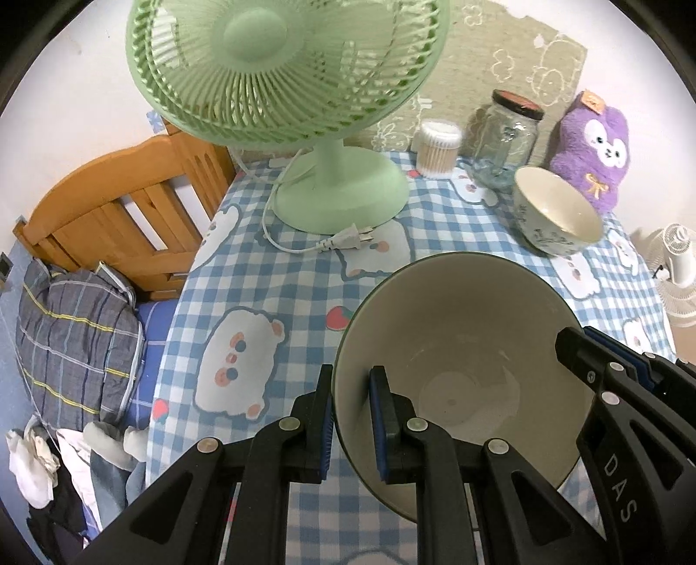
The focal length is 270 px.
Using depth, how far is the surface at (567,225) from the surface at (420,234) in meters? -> 0.20
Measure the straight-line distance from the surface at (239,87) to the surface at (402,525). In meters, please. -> 0.31
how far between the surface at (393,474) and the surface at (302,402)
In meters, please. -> 0.04
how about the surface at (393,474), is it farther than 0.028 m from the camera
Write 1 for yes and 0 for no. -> 1
